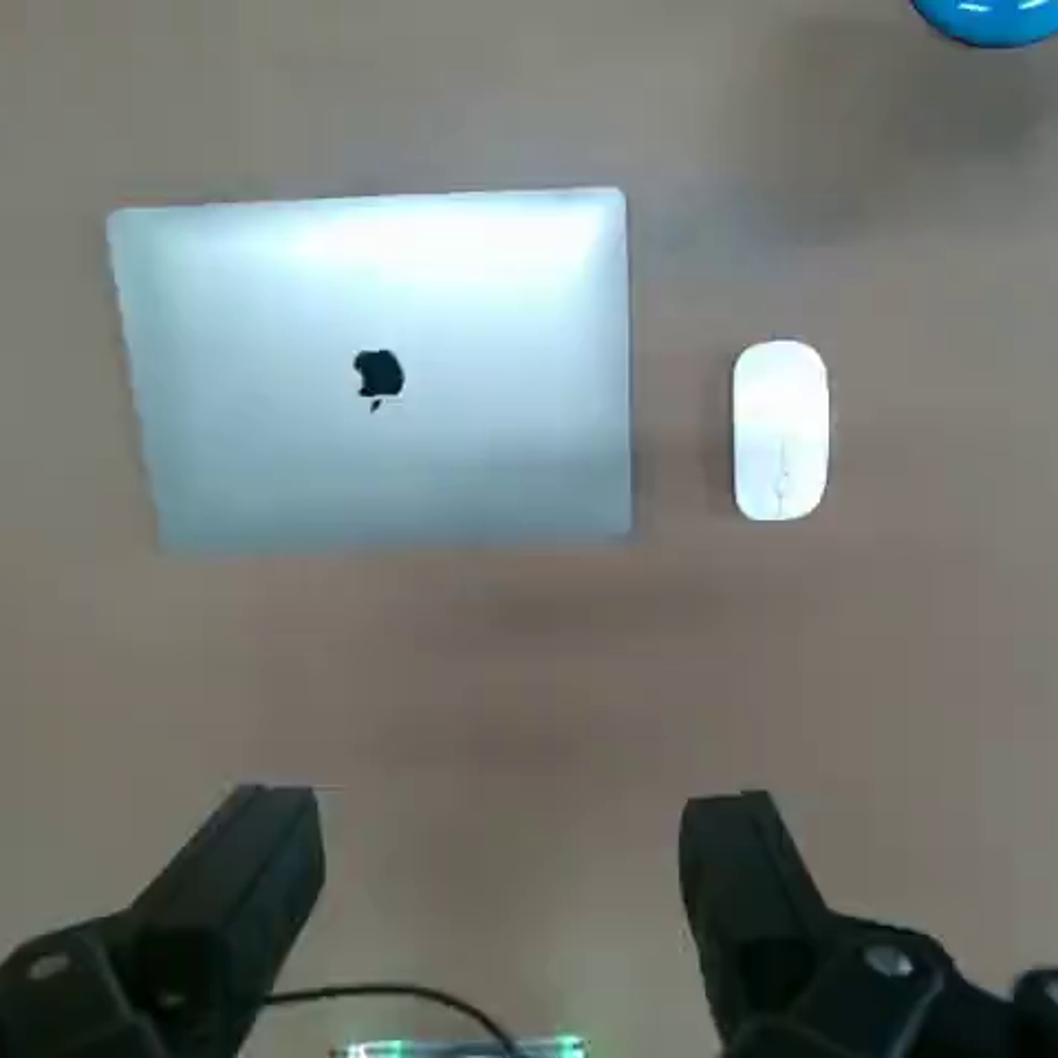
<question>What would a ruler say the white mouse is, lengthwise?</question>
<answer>Somewhere around 112 mm.</answer>
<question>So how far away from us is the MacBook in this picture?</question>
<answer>The camera is 520 mm from the MacBook.</answer>
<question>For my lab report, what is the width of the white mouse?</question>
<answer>Somewhere near 61 mm.</answer>
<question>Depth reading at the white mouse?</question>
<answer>Roughly 526 mm.</answer>
